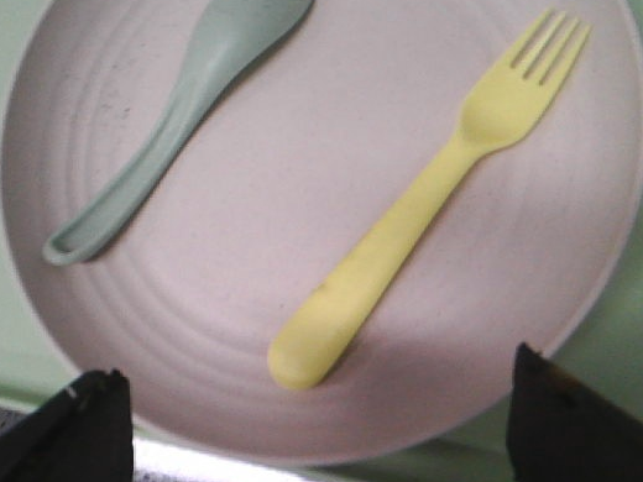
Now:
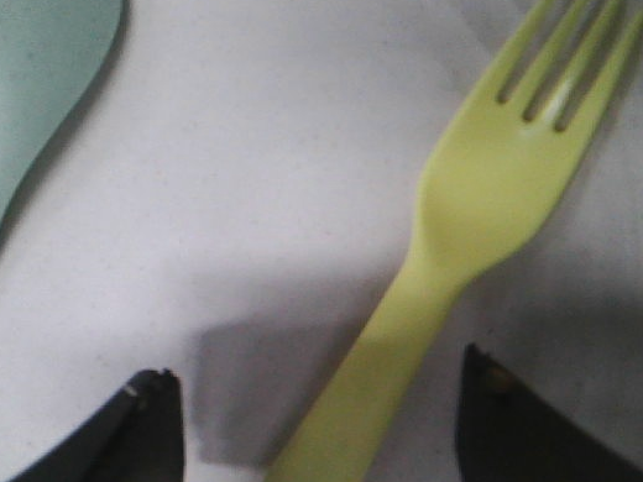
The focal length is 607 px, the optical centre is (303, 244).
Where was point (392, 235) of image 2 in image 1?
[440, 134]
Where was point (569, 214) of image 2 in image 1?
[542, 131]
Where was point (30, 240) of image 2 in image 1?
[228, 111]
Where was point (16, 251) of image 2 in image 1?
[220, 116]
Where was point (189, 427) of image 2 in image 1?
[299, 229]
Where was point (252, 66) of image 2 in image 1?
[377, 37]
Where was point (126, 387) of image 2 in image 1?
on the gripper
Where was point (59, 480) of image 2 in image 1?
on the gripper
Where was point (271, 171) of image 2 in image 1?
[376, 92]
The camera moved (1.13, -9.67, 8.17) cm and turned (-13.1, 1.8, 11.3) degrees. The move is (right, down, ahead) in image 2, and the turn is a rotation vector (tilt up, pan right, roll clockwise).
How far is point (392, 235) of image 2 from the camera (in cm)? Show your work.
Match in image 1: (440, 134)
Lens distortion: small
Without the rotation = (440, 134) rotated by (13.1, -1.8, -11.3) degrees = (390, -42)
Parallax in y = -42 − 235 = -277 px
Pixels from centre = -42 − 244 = -286 px
Depth = (focal length × move down − pixels from centre × move ahead) / parallax = (607 × (-9.67) − (-286) × 8.17) / (-277) = (-5869.69 − (-2336.62)) / (-277) = -3533.07 / (-277) = 12.8 cm
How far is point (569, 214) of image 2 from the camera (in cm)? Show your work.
Match in image 1: (542, 131)
Lens distortion: small
Without the rotation = (542, 131) rotated by (13.1, -1.8, -11.3) degrees = (496, -66)
Parallax in y = -66 − 214 = -280 px
Pixels from centre = -66 − 244 = -310 px
Depth = (focal length × move down − pixels from centre × move ahead) / parallax = (607 × (-9.67) − (-310) × 8.17) / (-280) = (-5869.69 − (-2532.7)) / (-280) = -3336.99 / (-280) = 11.9 cm
